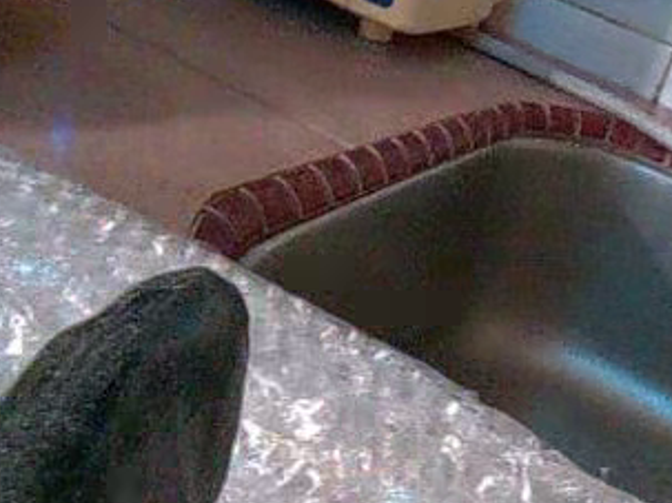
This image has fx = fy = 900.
Comparing the surface at (136, 490) and the surface at (391, 18), the more distant object is the surface at (391, 18).
Along the camera's viewing axis, the surface at (56, 304) is 7 inches out.
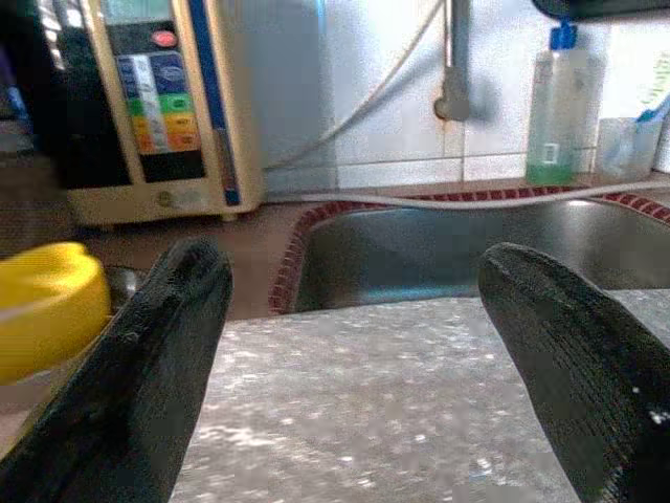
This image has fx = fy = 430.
Comparing the surface at (400, 249) and the surface at (462, 488), the more distant object is the surface at (400, 249).
Along the camera's viewing axis, the surface at (601, 33) is 22 inches out.
